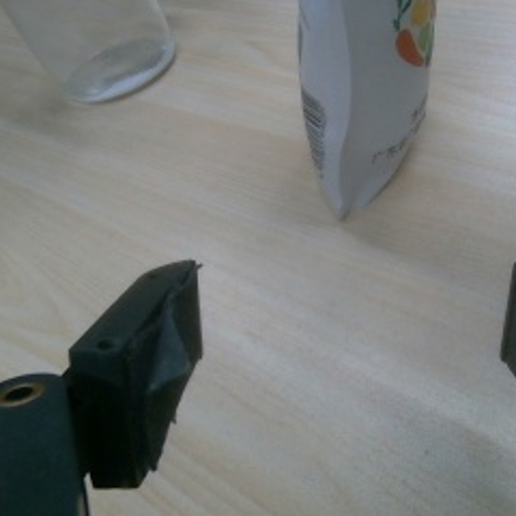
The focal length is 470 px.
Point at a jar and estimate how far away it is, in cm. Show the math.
Location: (95, 37)
Endpoints: (33, 51), (175, 51)
Size in pixels = 175 − 33 = 142 px
Actual size ≈ 8.0 cm
Depth = focal length × actual size / size in pixels = 470 × 8.0 / 142 = 26.5 cm
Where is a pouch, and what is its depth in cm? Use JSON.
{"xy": [370, 97], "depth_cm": 15.5}
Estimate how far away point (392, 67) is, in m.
0.152
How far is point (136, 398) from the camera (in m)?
0.067
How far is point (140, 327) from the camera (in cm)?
7.0
